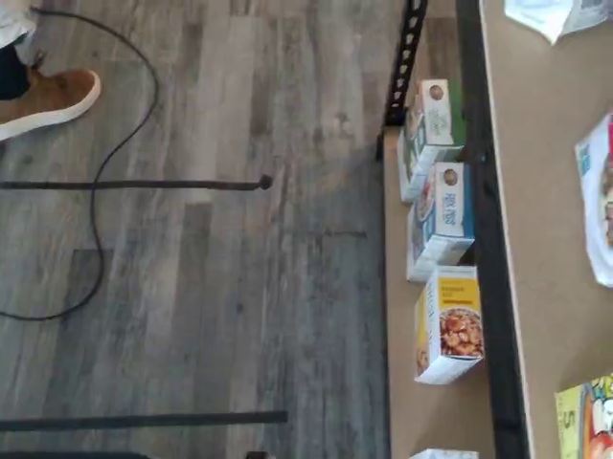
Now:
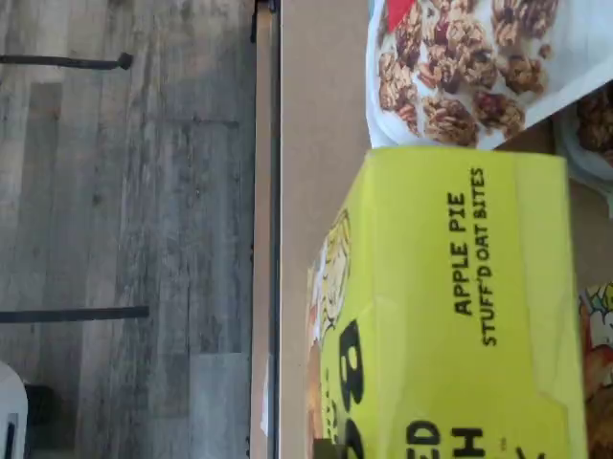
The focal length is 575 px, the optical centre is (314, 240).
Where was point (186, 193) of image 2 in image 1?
[319, 300]
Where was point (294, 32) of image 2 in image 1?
[510, 184]
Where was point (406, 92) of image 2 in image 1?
out of view
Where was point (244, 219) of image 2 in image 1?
[375, 325]
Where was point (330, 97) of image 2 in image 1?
[550, 238]
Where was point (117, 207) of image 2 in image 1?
[258, 314]
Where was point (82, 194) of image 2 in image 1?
[228, 302]
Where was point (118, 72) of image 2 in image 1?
[259, 192]
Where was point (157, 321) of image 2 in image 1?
[296, 427]
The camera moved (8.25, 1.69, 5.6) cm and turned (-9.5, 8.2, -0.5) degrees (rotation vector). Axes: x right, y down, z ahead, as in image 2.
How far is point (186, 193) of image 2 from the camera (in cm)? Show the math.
Match in image 1: (319, 300)
Lens distortion: small
With the camera's turn undone = (319, 300) rotated by (9.5, -8.2, 0.5) degrees = (236, 204)
Disparity in x = 236 - 186 = 50 px
Pixels from centre = 236 - 314 = -78 px
Depth = (focal length * move right - pixels from centre * move ahead) / disparity = (575 * 8.25 - (-78) * 5.6) / 50 = (4743.75 - (-436.8)) / 50 = 5180.55 / 50 = 103.6 cm
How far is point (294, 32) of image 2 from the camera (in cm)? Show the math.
Match in image 1: (510, 184)
Lens distortion: small
With the camera's turn undone = (510, 184) rotated by (9.5, -8.2, 0.5) degrees = (427, 91)
Disparity in x = 427 - 294 = 133 px
Pixels from centre = 427 - 314 = 113 px
Depth = (focal length * move right - pixels from centre * move ahead) / disparity = (575 * 8.25 - 113 * 5.6) / 133 = (4743.75 - 632.8) / 133 = 4110.95 / 133 = 30.9 cm
